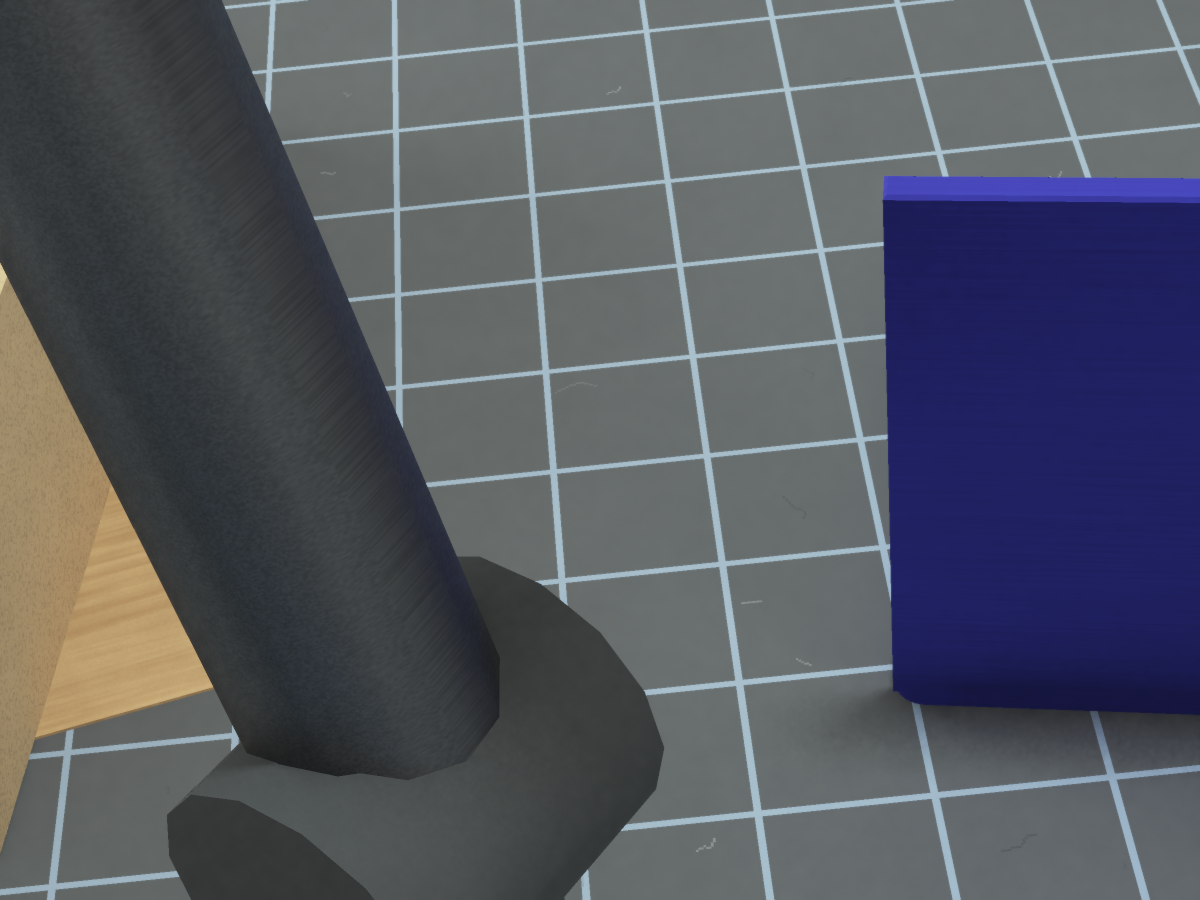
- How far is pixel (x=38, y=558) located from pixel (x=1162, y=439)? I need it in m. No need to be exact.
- 0.36m
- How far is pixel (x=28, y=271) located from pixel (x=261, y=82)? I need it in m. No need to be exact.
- 0.65m
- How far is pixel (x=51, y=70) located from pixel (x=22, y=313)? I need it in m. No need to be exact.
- 0.40m
